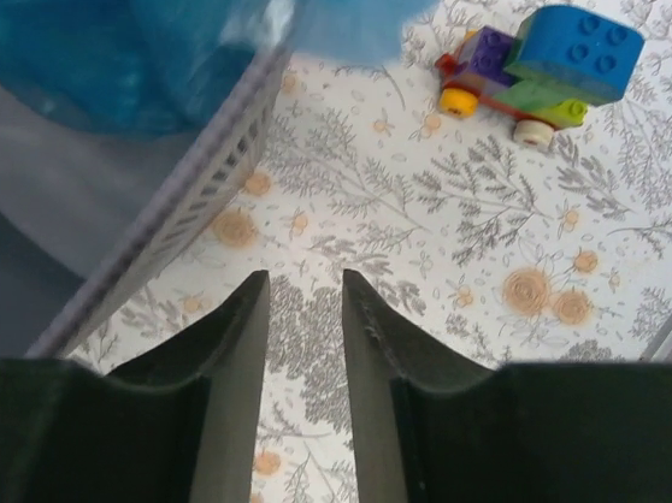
Compared with the jaws, is the multicoloured toy-brick car on the left or the right?
right

How far past the fingertips, in the pointing direction, is the multicoloured toy-brick car, in m? Digits only.
0.149

